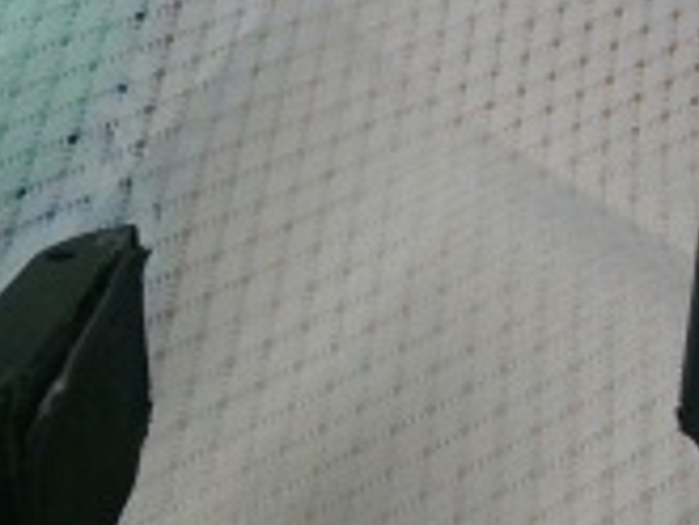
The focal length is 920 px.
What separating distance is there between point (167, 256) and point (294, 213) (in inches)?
1.04

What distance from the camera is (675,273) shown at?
7.10 inches

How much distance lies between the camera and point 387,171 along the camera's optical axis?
7.46 inches

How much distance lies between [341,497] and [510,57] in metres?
0.104

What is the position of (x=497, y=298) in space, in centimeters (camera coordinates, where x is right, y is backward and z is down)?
(2.8, -17.7, 0.7)

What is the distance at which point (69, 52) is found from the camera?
0.640 ft

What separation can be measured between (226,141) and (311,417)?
0.062 meters

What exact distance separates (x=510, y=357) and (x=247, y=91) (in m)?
0.080

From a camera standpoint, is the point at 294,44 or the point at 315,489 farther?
the point at 294,44

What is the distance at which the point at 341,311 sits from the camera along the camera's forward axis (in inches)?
6.89

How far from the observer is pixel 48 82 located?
0.192 m

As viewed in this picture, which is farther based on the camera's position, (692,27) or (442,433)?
(692,27)

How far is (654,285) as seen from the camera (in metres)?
0.179

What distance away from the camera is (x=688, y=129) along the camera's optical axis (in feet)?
0.642

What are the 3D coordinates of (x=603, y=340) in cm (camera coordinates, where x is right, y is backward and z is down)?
(4.8, -17.3, 1.5)

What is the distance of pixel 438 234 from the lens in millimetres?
183

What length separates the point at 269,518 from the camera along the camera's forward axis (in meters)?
0.158

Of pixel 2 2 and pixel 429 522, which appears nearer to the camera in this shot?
pixel 429 522

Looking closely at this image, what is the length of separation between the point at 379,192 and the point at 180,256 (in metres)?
0.042

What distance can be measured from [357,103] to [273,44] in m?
0.024

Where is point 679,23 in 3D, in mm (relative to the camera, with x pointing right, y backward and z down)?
(76, -208, -55)
